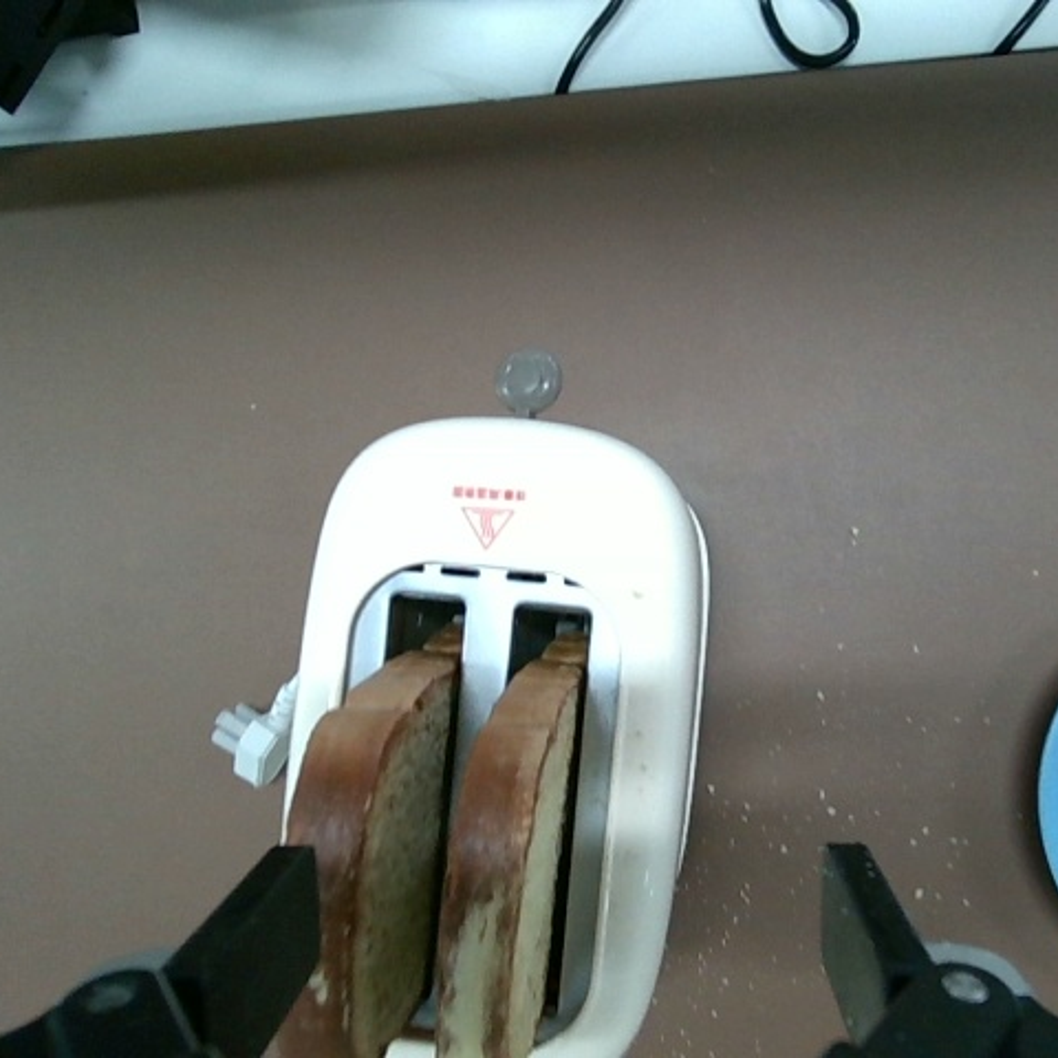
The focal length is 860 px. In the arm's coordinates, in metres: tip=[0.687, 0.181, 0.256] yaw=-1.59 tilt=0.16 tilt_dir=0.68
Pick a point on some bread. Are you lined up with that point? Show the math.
Bread: pixel (510, 821)
Where the gripper would land: (628, 750)
Gap right in the picture: about -0.021 m
Gap up in the picture: about -0.002 m
Picture right, in the arm's axes = (cos(yaw), sin(yaw)) = (cos(-1.59), sin(-1.59)) = (-0.019, -1.000)
Picture up, in the arm's axes = (-sin(yaw), cos(yaw)) = (1.000, -0.019)
Move = gap right * picture right + gap up * picture up = -0.021 * (-0.019, -1.000) + (-0.002) * (1.000, -0.019) = (-0.002, 0.021) m
New position = tip + move = (0.687, 0.181) + (-0.002, 0.021) = (0.685, 0.202) m
Distance to move = sqrt((-0.002)^2 + 0.021^2) = 0.021 m
Lined up (within 0.02 m)? 0.021 >= 0.02, so no
